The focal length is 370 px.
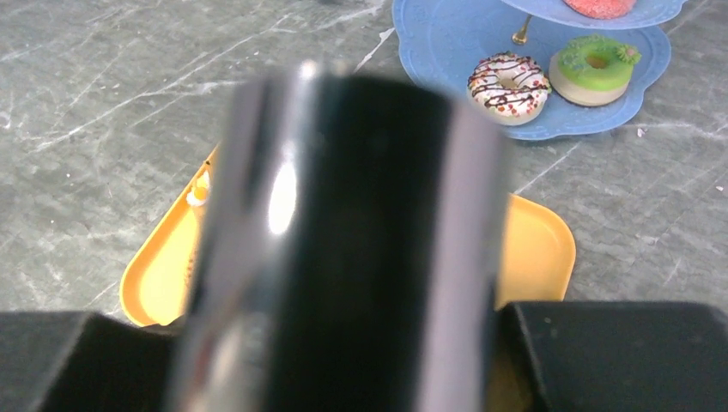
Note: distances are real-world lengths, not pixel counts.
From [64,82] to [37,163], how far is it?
0.094 m

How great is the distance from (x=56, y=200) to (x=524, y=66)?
16.97 inches

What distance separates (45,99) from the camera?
37.0 cm

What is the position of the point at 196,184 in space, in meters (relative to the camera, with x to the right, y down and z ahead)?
(-0.137, -0.015, 0.292)

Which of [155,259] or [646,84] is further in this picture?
[646,84]

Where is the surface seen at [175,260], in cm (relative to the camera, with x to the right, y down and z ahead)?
(-15.8, 4.6, 30.0)

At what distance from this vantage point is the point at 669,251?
297 millimetres

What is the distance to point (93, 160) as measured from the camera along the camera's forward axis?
0.342 m

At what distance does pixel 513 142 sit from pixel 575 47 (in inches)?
3.79

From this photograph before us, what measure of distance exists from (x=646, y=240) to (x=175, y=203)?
1.273 feet

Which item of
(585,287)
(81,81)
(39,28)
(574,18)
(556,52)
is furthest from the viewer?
(39,28)

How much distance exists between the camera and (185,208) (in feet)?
1.032

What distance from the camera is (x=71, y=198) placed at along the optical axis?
0.328 metres

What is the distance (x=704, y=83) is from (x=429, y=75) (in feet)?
0.881

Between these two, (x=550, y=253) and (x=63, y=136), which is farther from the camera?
(x=63, y=136)

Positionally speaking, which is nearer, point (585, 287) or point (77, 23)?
point (585, 287)

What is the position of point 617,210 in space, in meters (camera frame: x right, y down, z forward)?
(0.208, 0.005, 0.311)

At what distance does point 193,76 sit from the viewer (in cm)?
37.6

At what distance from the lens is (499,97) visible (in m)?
0.312

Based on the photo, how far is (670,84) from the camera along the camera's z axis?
1.175ft

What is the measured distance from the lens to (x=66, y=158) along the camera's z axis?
344mm

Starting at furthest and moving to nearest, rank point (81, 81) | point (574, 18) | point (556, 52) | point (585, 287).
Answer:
point (81, 81), point (556, 52), point (585, 287), point (574, 18)

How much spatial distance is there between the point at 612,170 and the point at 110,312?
17.12 inches
